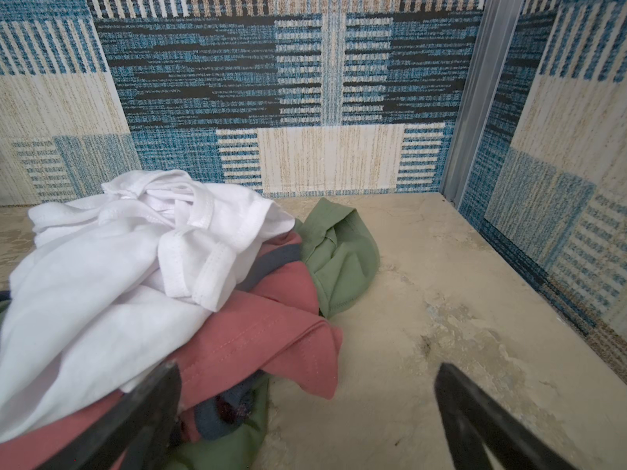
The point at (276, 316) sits 6 in from the camera.
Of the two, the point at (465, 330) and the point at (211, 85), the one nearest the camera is the point at (465, 330).
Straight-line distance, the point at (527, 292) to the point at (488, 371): 5 in.
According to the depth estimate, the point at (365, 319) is 10 in from the camera.
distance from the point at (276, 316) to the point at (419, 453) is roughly 5 in
